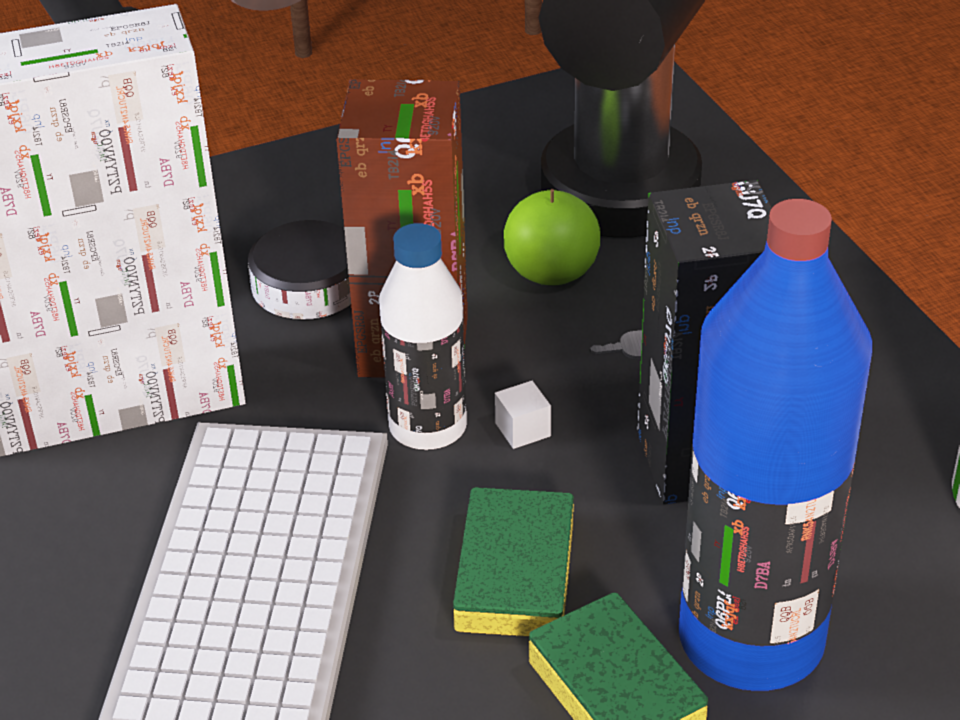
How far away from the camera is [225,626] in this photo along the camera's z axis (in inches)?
42.18

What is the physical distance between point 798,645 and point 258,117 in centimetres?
190.2

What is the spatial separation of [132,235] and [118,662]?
26.8 centimetres

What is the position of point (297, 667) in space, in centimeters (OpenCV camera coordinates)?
(-10.7, 18.0, 104.6)

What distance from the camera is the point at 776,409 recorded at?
2.961 ft

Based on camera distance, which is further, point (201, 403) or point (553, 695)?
point (201, 403)

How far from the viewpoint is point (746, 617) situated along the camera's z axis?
1.007 m

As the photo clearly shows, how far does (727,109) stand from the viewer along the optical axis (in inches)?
108.64

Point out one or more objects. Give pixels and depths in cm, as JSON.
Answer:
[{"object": "can", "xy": [301, 270], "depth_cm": 130.3}, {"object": "bottle", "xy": [423, 343], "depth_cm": 114.7}]

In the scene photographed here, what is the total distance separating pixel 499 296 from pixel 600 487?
0.698 ft

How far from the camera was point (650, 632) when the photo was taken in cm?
104.6

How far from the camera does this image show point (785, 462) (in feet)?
3.036

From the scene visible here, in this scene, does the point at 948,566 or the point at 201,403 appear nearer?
the point at 948,566

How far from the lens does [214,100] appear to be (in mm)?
2812

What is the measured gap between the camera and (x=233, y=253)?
1.379 m

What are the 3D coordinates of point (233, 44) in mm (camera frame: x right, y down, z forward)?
(-406, -519, 2940)

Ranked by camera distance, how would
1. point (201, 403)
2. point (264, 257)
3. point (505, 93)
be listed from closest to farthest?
point (201, 403) < point (264, 257) < point (505, 93)

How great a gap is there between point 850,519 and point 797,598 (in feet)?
0.546
